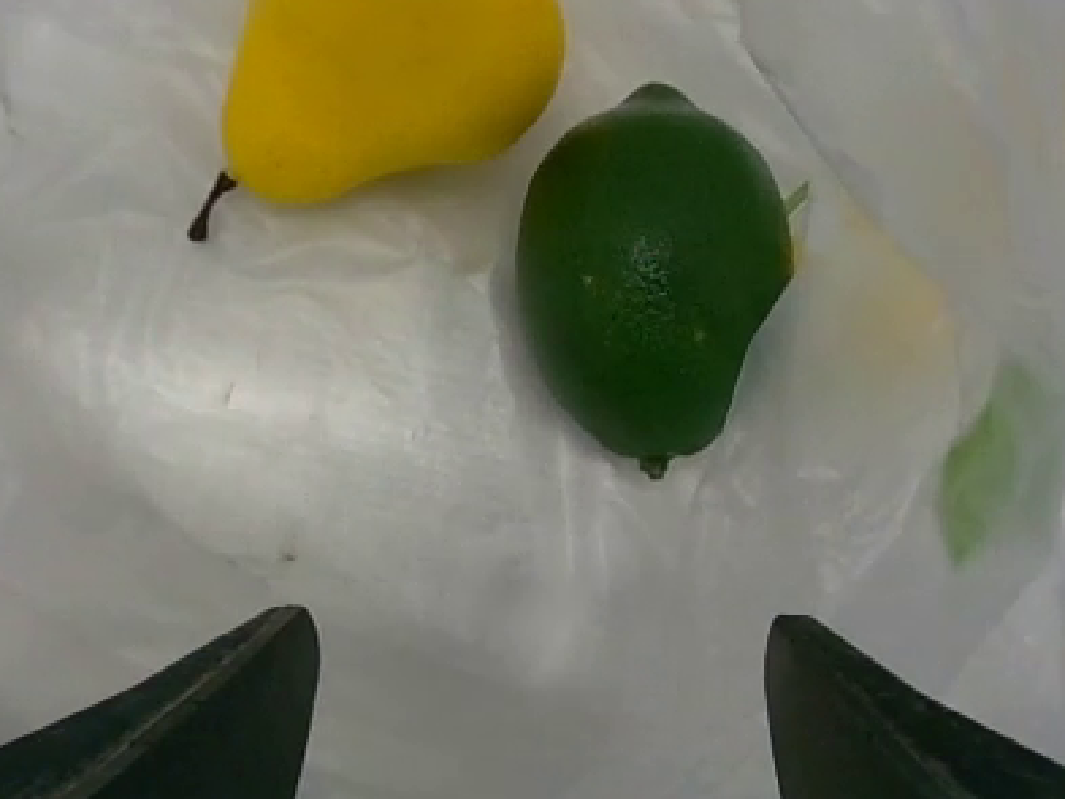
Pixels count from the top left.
To push the green fruit at (x=651, y=277) away from the yellow pear at (x=388, y=23), which side of the green fruit at (x=651, y=277) does my hand go on, right or left, from the camera's view?
left

If the image is revealed gradually from the bottom up, which of the green fruit at (x=651, y=277) or the yellow pear at (x=388, y=23) appears first?
the green fruit

Which direction, right or left, should a viewer glance to move from the yellow pear at (x=388, y=23) over to the green fruit at (x=651, y=277) in this picture?
right

Taking the top-left corner as the origin, which would have the minimum y pixel coordinate, the yellow pear at (x=388, y=23) or the green fruit at (x=651, y=277)?
the yellow pear

